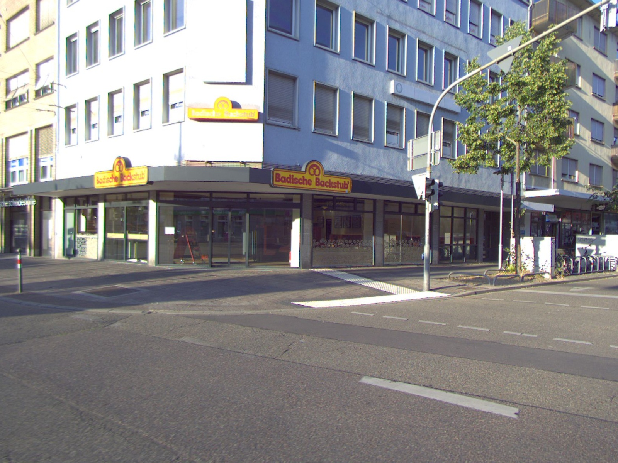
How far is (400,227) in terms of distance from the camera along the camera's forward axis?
76.6 feet

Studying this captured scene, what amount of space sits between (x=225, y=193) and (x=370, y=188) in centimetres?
543

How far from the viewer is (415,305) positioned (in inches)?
324

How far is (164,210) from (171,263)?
196 centimetres

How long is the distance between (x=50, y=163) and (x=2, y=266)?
17.3 feet

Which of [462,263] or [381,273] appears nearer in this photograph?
[381,273]

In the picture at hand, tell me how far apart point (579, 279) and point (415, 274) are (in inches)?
230

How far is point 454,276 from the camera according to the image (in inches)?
535

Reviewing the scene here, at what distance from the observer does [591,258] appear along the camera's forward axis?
16.5 m

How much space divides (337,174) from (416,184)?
2.64 meters

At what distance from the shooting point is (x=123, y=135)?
14.9 m

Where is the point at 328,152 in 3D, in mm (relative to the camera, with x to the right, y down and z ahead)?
(762, -2865, 14431)

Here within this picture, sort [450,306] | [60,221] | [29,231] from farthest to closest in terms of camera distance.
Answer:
[29,231], [60,221], [450,306]

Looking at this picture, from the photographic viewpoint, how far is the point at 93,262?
15.5m

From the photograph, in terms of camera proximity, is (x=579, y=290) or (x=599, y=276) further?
(x=599, y=276)

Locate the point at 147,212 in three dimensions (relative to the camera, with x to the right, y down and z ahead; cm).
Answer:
(-586, -67, 1392)

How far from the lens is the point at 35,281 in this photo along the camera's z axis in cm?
1100

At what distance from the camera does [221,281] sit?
35.7 feet

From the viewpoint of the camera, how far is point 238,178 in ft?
35.5

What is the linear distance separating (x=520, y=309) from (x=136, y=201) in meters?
12.9

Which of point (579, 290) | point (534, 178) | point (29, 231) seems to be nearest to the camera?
point (579, 290)

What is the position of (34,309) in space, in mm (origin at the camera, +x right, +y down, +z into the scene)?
(-5379, 1475, 7566)

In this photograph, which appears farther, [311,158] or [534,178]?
[534,178]
